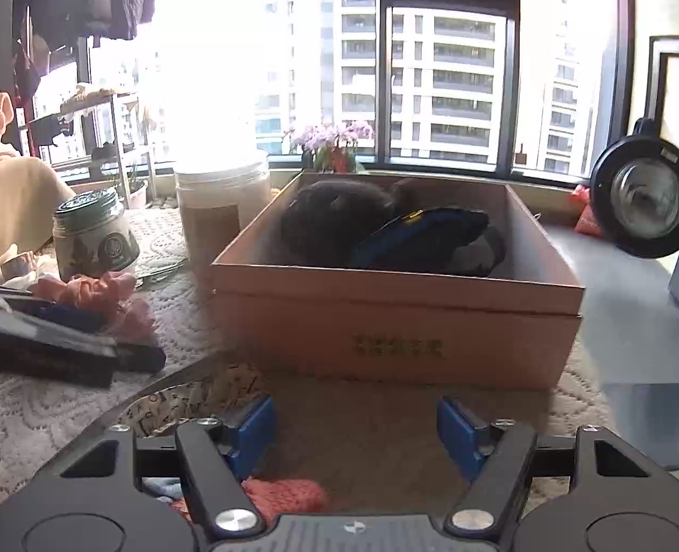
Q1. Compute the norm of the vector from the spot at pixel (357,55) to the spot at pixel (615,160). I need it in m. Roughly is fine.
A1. 1.5 metres

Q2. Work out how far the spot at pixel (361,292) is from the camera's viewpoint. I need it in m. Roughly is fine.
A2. 0.2 metres

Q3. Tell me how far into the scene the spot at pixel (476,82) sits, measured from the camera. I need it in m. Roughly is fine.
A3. 2.0 metres

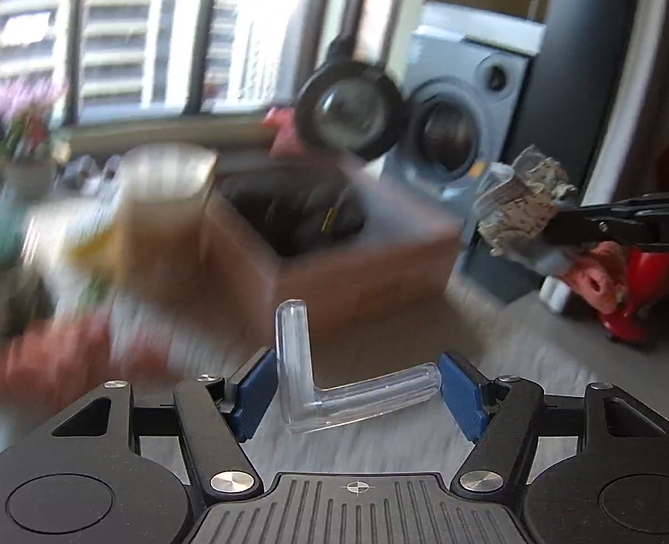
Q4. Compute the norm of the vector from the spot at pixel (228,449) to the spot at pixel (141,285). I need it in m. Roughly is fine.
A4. 0.3 metres

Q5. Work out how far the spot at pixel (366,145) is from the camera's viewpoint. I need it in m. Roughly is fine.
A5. 1.9 metres

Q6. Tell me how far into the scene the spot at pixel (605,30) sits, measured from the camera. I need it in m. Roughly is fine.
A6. 1.0 metres

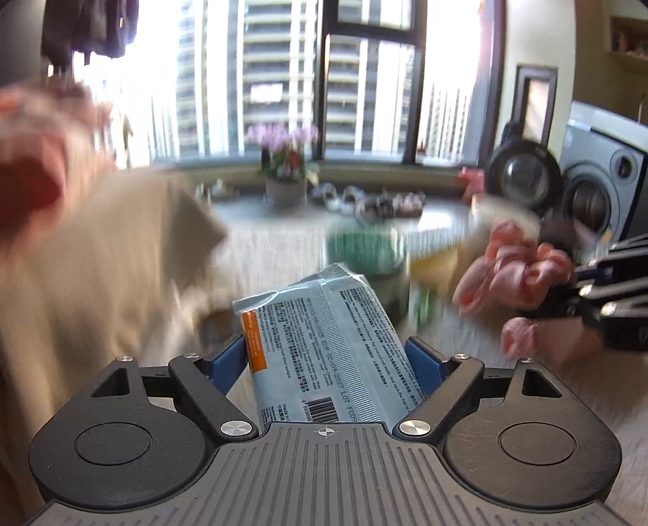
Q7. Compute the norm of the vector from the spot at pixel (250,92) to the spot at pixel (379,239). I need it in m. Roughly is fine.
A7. 2.2 metres

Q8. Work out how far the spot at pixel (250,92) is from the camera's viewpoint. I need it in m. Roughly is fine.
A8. 1.9 metres

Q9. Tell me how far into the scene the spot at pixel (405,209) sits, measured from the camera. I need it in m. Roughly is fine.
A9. 1.8 metres

